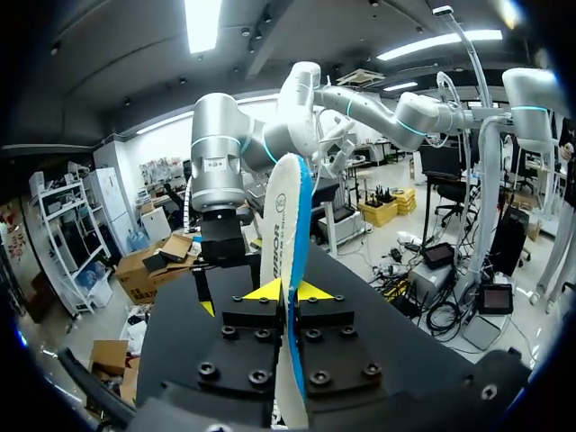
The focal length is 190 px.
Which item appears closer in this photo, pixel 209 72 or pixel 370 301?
pixel 370 301

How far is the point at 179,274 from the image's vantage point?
117.8cm

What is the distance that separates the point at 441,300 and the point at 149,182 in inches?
221.63

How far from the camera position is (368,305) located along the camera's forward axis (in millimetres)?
396

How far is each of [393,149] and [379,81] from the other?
243.6 cm

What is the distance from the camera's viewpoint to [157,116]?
3.152 metres

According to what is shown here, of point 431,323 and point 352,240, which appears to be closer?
point 431,323

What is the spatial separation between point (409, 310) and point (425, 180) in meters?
3.405

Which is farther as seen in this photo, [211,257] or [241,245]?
[241,245]

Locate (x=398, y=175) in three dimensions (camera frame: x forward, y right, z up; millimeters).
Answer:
(4034, 2632, 856)

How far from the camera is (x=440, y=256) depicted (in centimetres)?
91.7

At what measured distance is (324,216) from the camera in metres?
2.192

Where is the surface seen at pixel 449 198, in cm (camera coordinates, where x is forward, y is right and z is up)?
(165.2, 188.1, 15.0)

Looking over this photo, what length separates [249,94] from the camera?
3.937 m

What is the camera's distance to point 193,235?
161.9 cm

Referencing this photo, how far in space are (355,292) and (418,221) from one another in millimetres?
2175

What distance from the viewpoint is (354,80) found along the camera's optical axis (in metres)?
3.942

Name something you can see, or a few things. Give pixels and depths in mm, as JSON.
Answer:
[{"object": "insole", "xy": [285, 271], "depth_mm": 106}]
